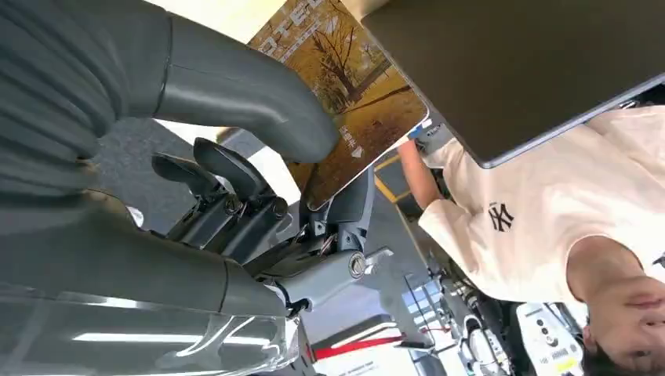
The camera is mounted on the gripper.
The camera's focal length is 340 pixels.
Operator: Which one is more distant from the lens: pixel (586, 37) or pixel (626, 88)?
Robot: Pixel (586, 37)
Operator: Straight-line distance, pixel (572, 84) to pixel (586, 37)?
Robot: 1.7 in
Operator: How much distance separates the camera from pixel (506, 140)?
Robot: 7.4 in
